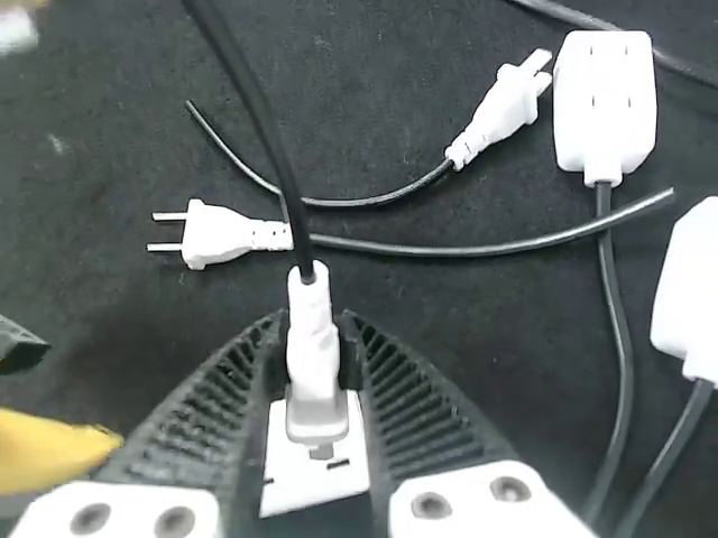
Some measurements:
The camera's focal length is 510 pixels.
- Give the depth of the white plug near (309,376) relative to the camera. Answer in a sentence.
- The camera is separated from the white plug near (309,376) by 11.9 cm.
- Report the depth value at the spot at (431,513). Answer in a sentence.
- The camera's distance to the spot at (431,513) comes out to 7.7 cm.
- distance camera the white socket block near (319,471)
Answer in a sentence.
- From the lens, the white socket block near (319,471) is about 15.1 cm away.
- Which is further off, the spot at (579,250) or the spot at (390,466)? Answer in a sentence.
- From the camera's viewpoint, the farther of the spot at (579,250) and the spot at (390,466) is the spot at (579,250).
- Can you see whether the spot at (601,210) or the spot at (92,130) is farther from the camera? Answer in a sentence.
- Comparing the spot at (92,130) and the spot at (601,210), the more distant object is the spot at (92,130).
